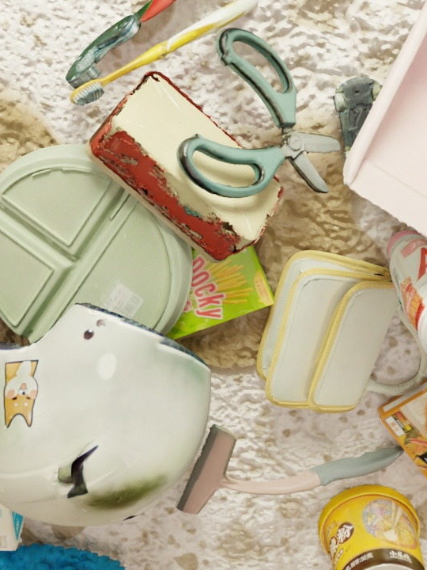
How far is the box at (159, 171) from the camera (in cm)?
65.2
